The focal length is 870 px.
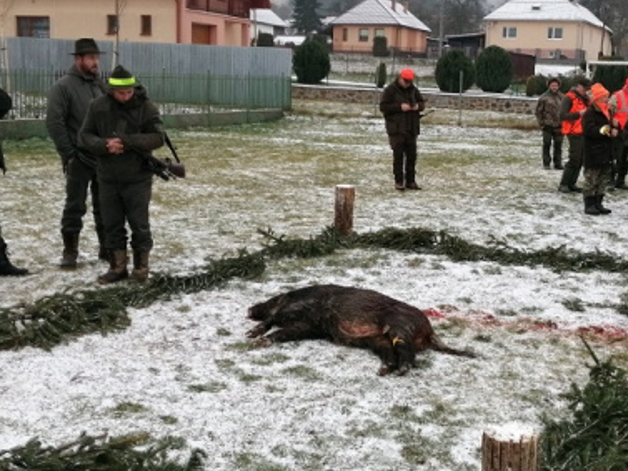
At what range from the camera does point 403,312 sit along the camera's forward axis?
551 cm

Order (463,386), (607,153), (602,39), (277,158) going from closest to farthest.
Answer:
(463,386), (607,153), (277,158), (602,39)

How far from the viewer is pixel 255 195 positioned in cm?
1187

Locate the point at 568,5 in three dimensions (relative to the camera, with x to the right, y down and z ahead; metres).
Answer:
(21.61, -19.50, 73.12)

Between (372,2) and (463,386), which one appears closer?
(463,386)

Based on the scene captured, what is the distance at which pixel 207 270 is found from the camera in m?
7.55

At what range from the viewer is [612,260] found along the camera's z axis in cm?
804

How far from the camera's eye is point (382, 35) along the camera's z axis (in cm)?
7091

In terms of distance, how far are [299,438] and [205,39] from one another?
1414 inches

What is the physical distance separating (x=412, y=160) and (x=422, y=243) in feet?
13.1

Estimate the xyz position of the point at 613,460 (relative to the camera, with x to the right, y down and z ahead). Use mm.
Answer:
(1387, 1040, 3948)

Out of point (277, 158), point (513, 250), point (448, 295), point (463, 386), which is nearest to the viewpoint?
point (463, 386)

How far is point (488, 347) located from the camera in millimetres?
5773

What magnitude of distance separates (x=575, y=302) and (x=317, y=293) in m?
2.30

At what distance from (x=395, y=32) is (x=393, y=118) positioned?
62356mm

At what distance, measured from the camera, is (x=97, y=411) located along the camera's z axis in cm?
466

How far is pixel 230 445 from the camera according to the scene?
427 cm

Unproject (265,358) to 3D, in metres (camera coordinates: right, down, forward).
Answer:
(-0.30, 0.77, 5.47)

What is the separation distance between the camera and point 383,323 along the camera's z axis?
5434 mm

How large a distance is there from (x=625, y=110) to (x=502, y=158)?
6.28m

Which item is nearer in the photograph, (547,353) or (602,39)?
(547,353)

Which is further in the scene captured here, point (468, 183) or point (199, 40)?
point (199, 40)

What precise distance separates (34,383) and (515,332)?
3199mm
